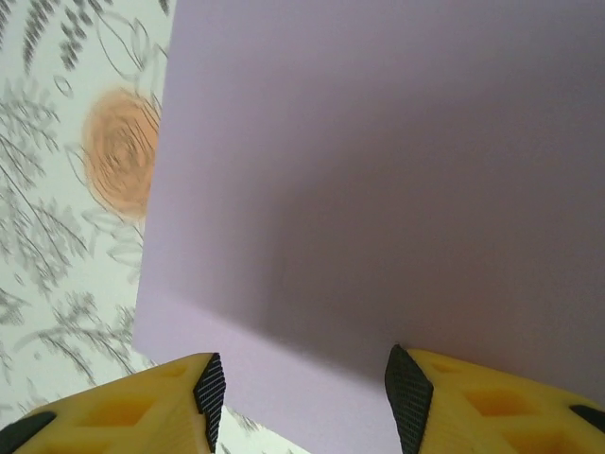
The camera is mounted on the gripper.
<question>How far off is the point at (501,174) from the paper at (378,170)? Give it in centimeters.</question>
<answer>2.6 cm.</answer>
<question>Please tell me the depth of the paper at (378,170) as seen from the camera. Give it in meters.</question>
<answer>0.085 m.</answer>
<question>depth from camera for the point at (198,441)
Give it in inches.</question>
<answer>2.9 in.</answer>
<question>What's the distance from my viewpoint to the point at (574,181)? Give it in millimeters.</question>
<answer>72 mm.</answer>
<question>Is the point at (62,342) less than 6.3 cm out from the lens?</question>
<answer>No.</answer>
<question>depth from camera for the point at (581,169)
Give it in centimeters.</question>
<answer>7.1 cm.</answer>
